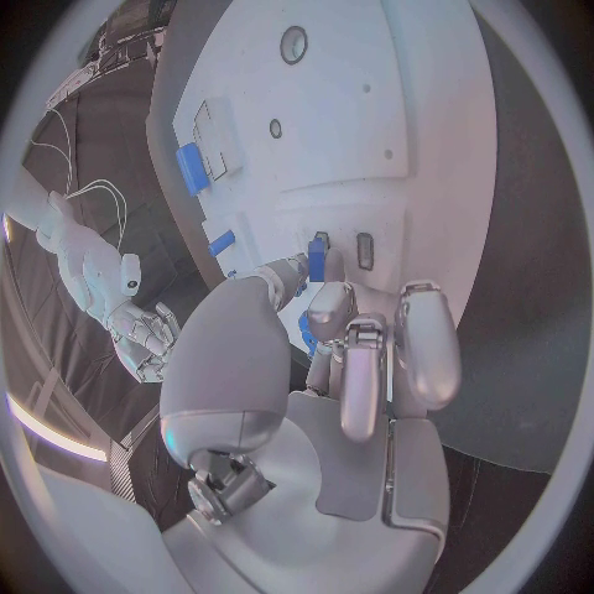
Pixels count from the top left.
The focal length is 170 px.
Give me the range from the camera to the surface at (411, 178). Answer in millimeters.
About 73 mm.
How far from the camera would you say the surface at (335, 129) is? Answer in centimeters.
About 8 cm.
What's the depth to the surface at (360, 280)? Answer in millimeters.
About 128 mm.
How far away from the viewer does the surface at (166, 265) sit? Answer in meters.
About 0.87 m.
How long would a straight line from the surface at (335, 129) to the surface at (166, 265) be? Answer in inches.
About 46 in.
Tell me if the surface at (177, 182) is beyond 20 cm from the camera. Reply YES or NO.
YES.
